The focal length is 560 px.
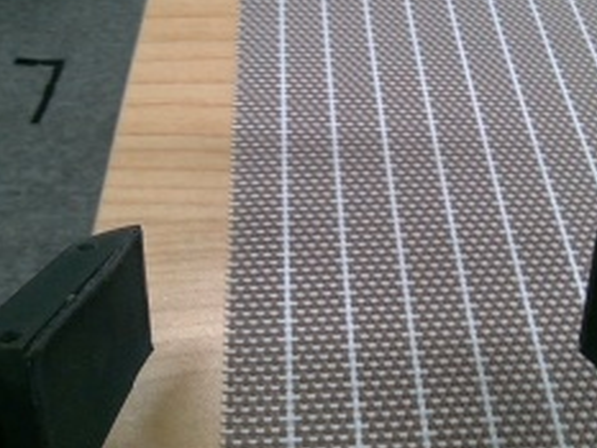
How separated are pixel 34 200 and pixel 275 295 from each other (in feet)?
2.961

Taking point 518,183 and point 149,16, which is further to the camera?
point 149,16

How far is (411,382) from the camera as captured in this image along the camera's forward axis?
0.354 feet

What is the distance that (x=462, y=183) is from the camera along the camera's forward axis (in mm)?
132

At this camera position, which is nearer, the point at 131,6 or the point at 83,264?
the point at 83,264

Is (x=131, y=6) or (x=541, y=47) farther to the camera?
(x=131, y=6)

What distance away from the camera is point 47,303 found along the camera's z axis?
0.073 m

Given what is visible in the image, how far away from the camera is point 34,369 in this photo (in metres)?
0.064

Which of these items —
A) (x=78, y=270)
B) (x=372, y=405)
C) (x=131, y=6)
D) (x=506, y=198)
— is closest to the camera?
(x=78, y=270)

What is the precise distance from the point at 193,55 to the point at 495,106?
0.084 m

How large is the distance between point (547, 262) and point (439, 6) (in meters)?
0.088

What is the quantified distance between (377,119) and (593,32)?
7.4cm

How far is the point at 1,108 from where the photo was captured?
102.2 cm

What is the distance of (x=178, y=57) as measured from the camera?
6.15 inches

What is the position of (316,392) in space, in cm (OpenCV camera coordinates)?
(0.4, 3.3, 10.8)

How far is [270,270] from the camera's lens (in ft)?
0.399

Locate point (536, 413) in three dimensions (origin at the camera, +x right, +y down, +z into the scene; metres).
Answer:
(0.046, 0.036, 0.104)

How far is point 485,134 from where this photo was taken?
140 millimetres

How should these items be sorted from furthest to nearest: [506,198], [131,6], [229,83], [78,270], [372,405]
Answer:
[131,6], [229,83], [506,198], [372,405], [78,270]

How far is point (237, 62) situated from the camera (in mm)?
155

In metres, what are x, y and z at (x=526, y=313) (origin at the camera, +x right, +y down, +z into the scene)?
(0.048, 0.019, 0.115)

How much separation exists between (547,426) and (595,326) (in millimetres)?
22

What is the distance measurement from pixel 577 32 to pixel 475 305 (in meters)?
0.097
